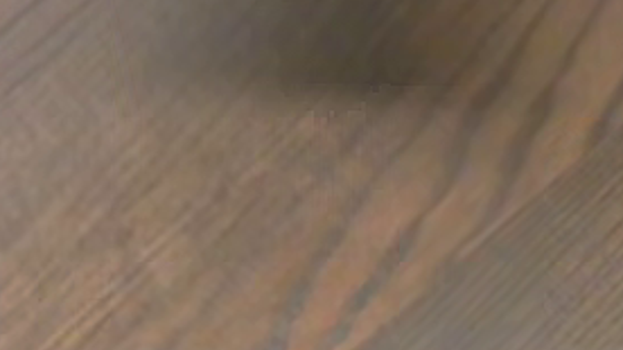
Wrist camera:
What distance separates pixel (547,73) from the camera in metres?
Roughly 0.28 meters

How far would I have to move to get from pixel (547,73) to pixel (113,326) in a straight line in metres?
Roughly 0.21 meters

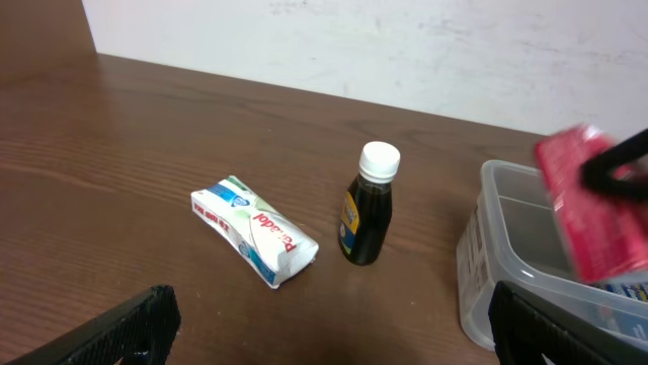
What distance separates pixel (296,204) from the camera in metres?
Roughly 0.36 meters

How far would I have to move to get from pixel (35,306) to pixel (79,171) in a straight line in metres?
Roughly 0.17 meters

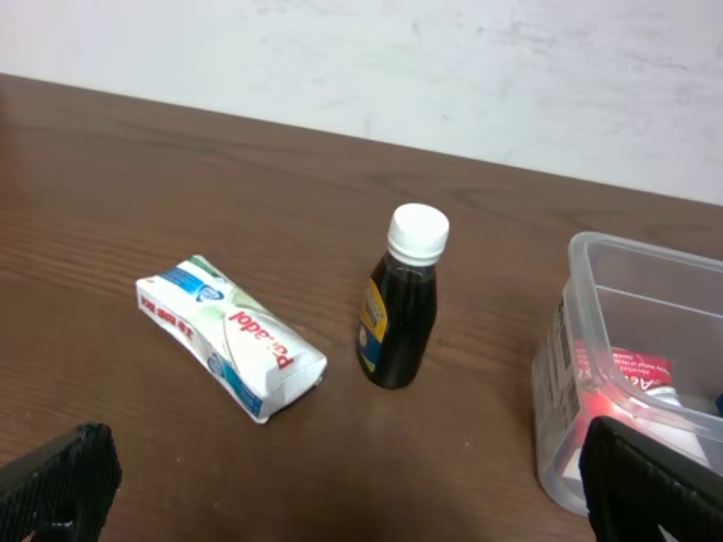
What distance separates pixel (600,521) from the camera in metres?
Roughly 0.08 meters

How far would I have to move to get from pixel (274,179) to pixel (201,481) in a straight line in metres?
Roughly 0.32 meters

